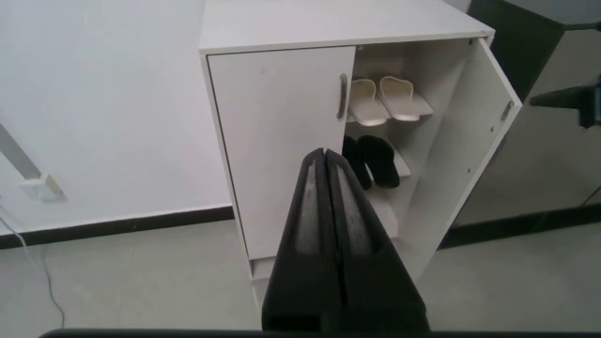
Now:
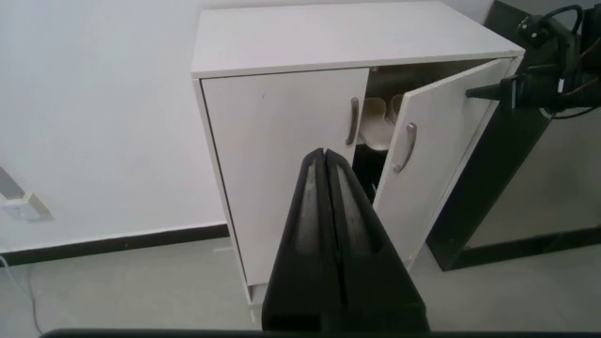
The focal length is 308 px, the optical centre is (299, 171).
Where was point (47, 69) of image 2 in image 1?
[66, 55]
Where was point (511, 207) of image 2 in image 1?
[495, 185]
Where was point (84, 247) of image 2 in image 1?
[96, 228]
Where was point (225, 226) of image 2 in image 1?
[230, 208]
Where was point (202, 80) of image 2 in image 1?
[208, 56]
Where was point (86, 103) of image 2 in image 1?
[101, 88]
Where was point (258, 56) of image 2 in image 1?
[258, 36]
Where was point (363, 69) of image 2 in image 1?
[352, 46]
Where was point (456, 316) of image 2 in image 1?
[447, 291]
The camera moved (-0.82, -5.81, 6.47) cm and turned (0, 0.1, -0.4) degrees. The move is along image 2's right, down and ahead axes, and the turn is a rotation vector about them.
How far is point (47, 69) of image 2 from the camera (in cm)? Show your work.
Same point in image 1: (66, 55)
Lens distortion: small
With the camera's turn undone = (66, 55) rotated by (0, -0.1, 0.4) degrees = (66, 53)
Parallax in x = 66 - 47 = 19 px
Pixels from centre = 66 - 299 = -233 px
Depth = (focal length * move right - pixels from centre * move ahead) / parallax = (308 * (-0.82) - (-233) * 6.47) / 19 = (-252.56 - (-1507.51)) / 19 = 1254.95 / 19 = 66.0 cm
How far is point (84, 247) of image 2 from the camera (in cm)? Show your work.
Same point in image 1: (96, 228)
Lens distortion: small
With the camera's turn undone = (96, 228) rotated by (0, -0.1, 0.4) degrees = (95, 227)
Parallax in y = 227 - 247 = -20 px
Pixels from centre = 227 - 171 = 56 px
Depth = (focal length * move down - pixels from centre * move ahead) / parallax = (308 * (-5.81) - 56 * 6.47) / (-20) = (-1789.48 - 362.32) / (-20) = -2151.8 / (-20) = 107.6 cm
